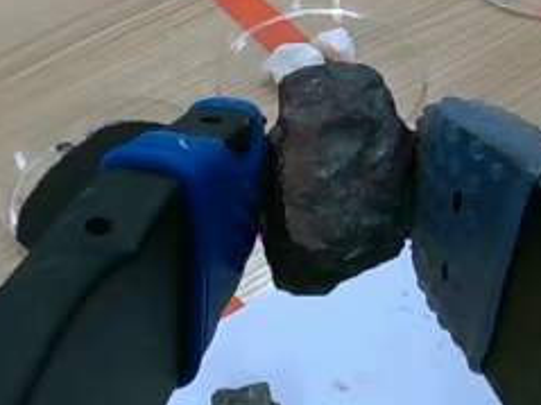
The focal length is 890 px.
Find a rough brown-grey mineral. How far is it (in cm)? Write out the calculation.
Pixel: (345, 154)
Opposite edges: (272, 174), (409, 184)
Size in the image = sqrt((409 - 272)^2 + (184 - 174)^2) = 137 px
Physical size ≈ 2.1 cm
Depth = focal length * physical size / size in the image = 890 * 2.1 / 137 = 13.6 cm
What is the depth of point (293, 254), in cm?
13.4
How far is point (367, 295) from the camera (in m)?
0.312
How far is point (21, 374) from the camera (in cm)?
7.8
